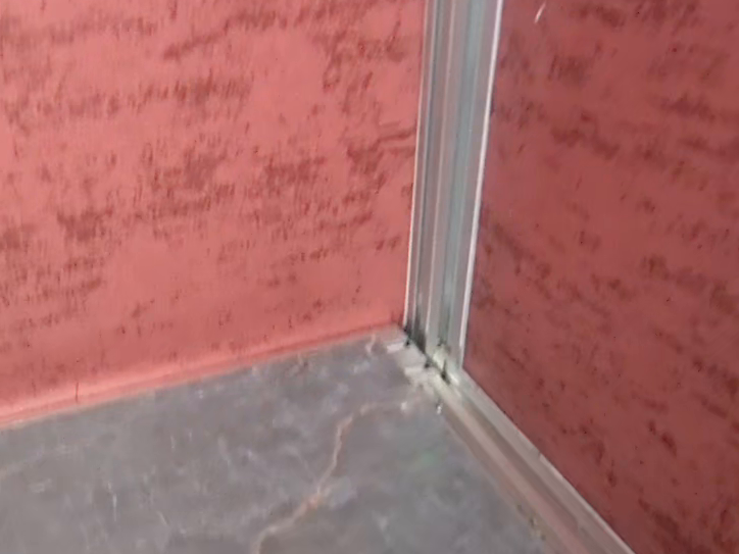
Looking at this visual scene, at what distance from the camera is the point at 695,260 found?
0.369 m

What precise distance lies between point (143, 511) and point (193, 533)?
0.035 metres

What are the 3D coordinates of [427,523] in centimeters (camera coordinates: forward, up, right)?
(37.5, -12.3, 2.8)

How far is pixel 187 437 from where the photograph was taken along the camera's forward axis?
42.1 centimetres

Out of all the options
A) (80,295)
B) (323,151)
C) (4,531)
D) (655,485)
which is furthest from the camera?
(323,151)

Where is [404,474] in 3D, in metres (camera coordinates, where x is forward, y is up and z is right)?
(0.404, -0.107, 0.017)

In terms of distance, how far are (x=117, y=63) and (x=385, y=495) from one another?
27.9 centimetres

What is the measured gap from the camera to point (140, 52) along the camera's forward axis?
1.317ft

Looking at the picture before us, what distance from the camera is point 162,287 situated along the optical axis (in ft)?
1.528

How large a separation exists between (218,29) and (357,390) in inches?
8.97

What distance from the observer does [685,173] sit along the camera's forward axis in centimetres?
36.7

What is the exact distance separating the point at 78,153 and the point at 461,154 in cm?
25.0

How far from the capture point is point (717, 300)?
361mm

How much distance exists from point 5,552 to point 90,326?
0.538 feet

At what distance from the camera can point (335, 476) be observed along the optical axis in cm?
39.9

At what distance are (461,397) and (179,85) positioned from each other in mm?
289

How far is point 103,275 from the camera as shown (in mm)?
442

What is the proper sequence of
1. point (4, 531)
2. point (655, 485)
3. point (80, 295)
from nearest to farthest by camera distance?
point (4, 531)
point (655, 485)
point (80, 295)

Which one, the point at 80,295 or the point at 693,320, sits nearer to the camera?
the point at 693,320

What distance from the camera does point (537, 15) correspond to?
441 millimetres

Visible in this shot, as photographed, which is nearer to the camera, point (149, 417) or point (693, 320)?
point (693, 320)

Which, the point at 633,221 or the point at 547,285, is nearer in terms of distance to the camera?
the point at 633,221

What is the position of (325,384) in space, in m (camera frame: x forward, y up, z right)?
(0.471, -0.068, -0.032)
